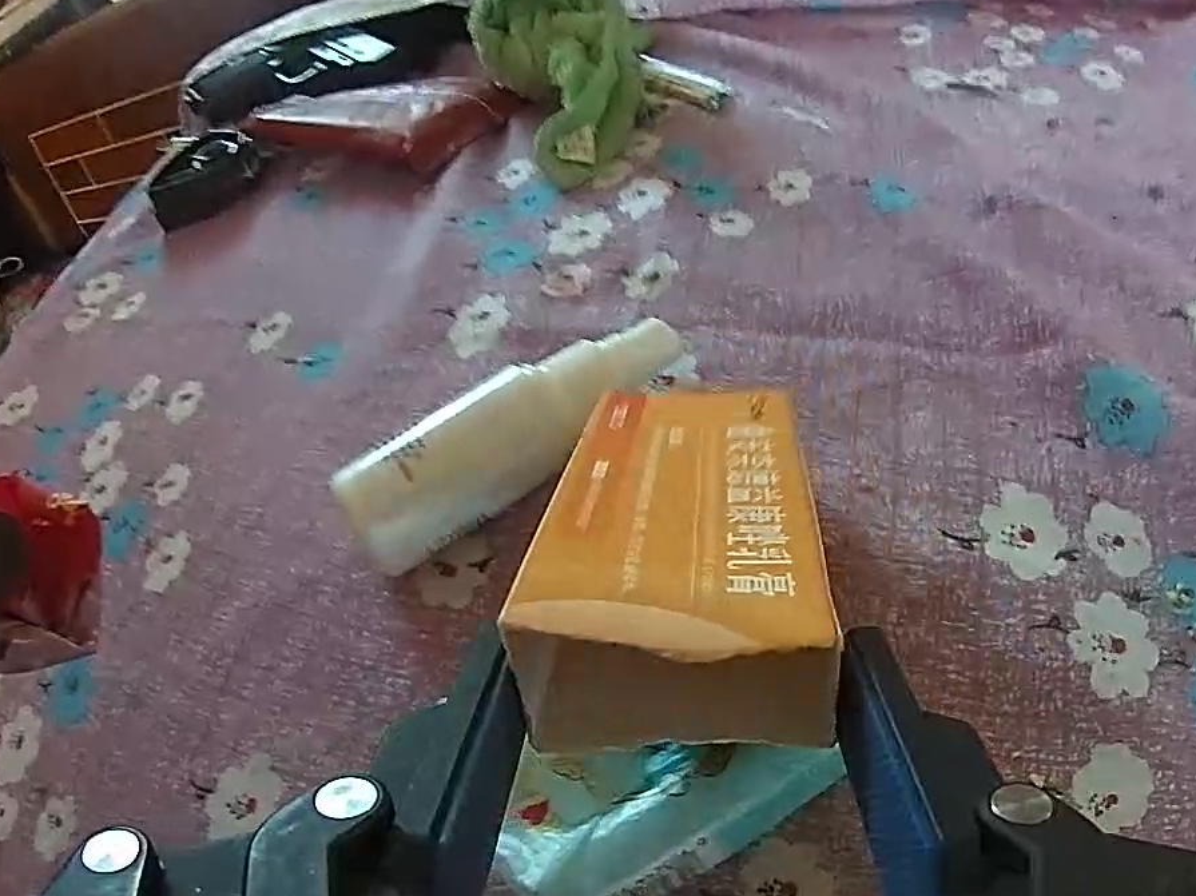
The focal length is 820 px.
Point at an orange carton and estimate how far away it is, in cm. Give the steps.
Location: (692, 525)
Opposite edges: (516, 575), (826, 565)
Apparent span = √((826 − 516)² + (575 − 565)²) = 310 px
True span ≈ 4.6 cm
Depth = focal length × true span / apparent span = 820 × 4.6 / 310 = 12.2 cm
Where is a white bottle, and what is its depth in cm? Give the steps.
Location: (492, 445)
Opposite edges: (354, 533), (673, 330)
Apparent span = √((673 − 354)² + (533 − 330)²) = 378 px
True span ≈ 9.9 cm
Depth = focal length × true span / apparent span = 820 × 9.9 / 378 = 21.5 cm
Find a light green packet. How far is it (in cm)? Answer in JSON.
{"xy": [679, 812], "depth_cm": 13.2}
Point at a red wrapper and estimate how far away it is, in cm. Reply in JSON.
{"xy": [68, 557], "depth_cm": 14.4}
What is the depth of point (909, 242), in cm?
26.2
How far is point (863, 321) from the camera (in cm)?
24.0
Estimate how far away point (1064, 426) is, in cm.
20.2
